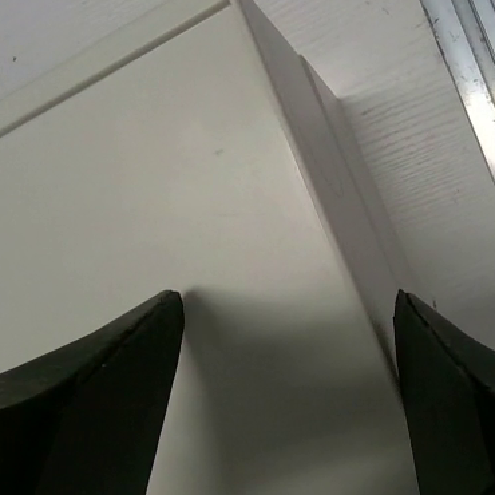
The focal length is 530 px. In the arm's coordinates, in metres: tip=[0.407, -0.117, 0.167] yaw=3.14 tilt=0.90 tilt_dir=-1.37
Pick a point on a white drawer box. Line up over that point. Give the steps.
White drawer box: at (182, 158)
Where the gripper would land: (287, 304)
Offset right in the image ≈ -0.028 m
Offset up in the image ≈ 0.041 m
Image right, in the arm's axes = (cos(yaw), sin(yaw)) = (cos(3.14), sin(3.14)) = (-1.000, 0.002)
Image up, in the arm's axes = (-sin(yaw), cos(yaw)) = (-0.002, -1.000)
Move = offset right × image right + offset up × image up = -0.028 × (-1.000, 0.002) + 0.041 × (-0.002, -1.000) = (0.028, -0.041) m
Goal = tip + move = (0.407, -0.117) + (0.028, -0.041) = (0.435, -0.158) m
Length of the move = √(0.028² + (-0.041)²) = 0.050 m
Lined up before moving (within 0.02 m)? 0.050 ≥ 0.02, so no
